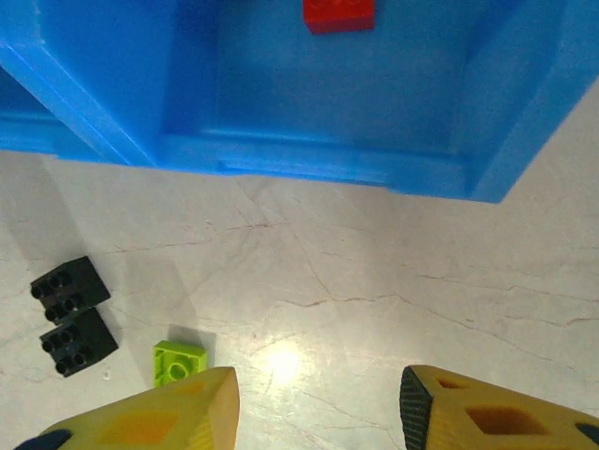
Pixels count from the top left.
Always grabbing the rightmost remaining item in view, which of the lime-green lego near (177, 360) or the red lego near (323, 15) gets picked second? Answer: the lime-green lego
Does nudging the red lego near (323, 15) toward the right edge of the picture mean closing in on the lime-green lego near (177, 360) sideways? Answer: no
